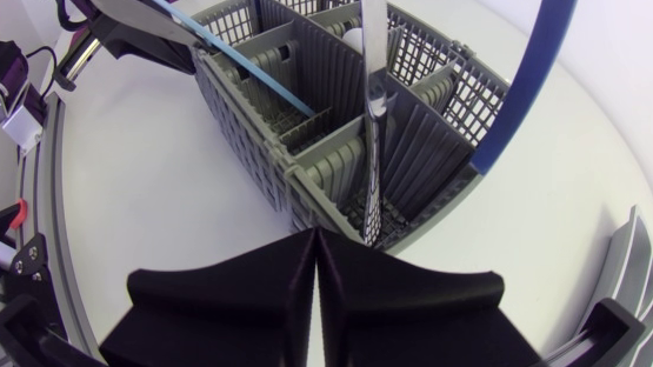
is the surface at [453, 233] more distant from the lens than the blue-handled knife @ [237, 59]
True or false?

True.

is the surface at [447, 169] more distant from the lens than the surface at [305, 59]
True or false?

False.

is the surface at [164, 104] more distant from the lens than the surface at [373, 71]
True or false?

True.

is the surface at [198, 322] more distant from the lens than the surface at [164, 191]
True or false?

False.

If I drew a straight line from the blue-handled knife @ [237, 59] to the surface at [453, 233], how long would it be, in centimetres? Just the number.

22.5

